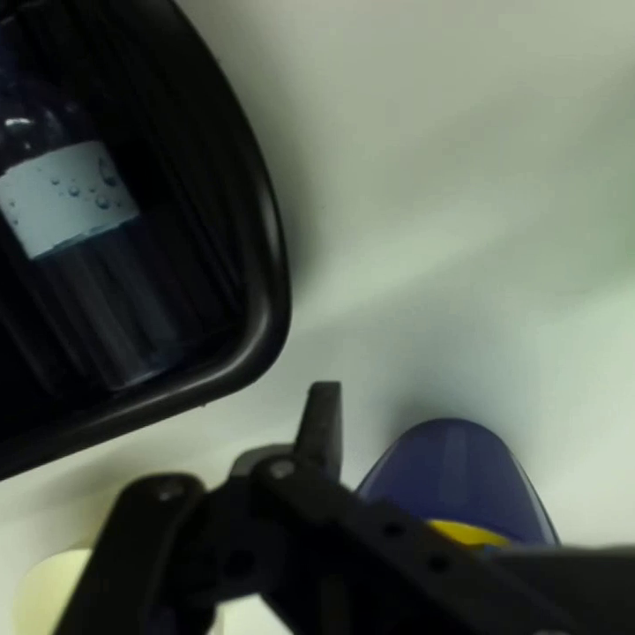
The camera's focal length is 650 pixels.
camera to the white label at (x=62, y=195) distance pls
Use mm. About 191 millimetres
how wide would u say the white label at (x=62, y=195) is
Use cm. About 3.4 centimetres
